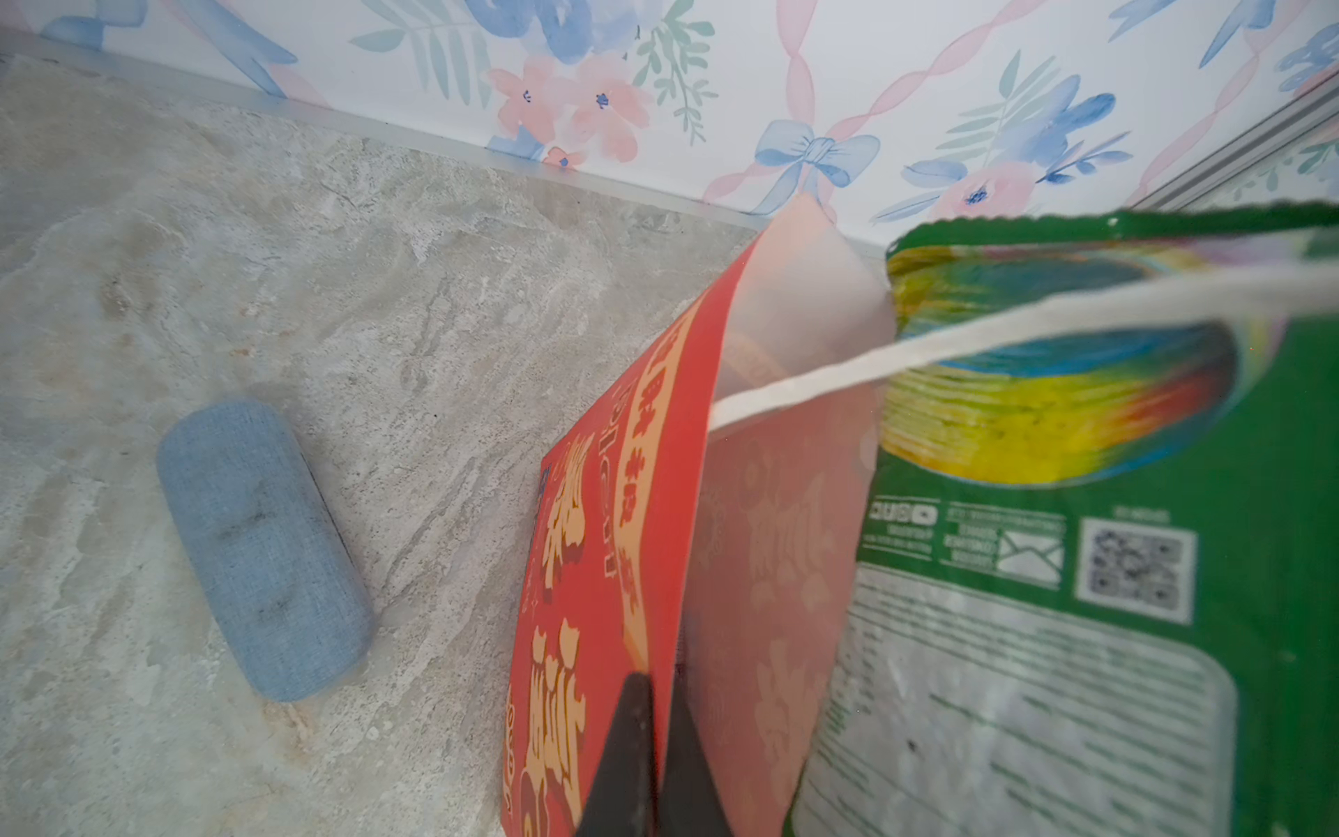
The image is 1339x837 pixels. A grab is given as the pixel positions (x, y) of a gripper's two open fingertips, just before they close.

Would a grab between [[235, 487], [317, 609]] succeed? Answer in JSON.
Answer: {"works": false, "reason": "too_narrow"}

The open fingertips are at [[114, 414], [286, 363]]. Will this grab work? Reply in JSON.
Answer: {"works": false, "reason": "misses"}

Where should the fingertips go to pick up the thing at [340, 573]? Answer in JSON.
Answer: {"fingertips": [[184, 589], [354, 511]]}

